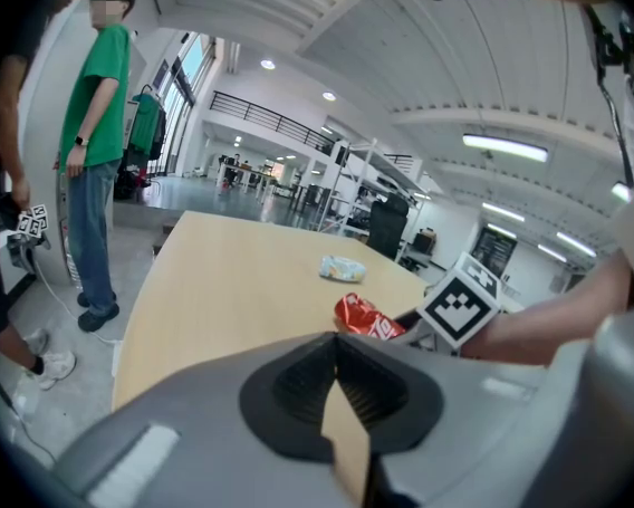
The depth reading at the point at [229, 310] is 25.8 cm.
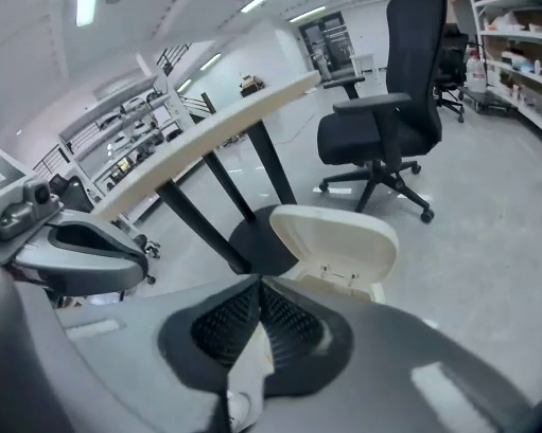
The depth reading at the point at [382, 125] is 38.7 cm.
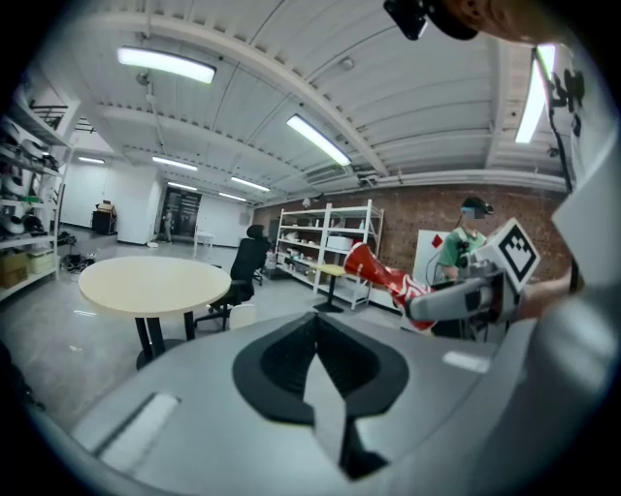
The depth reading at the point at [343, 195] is 339.9 cm.
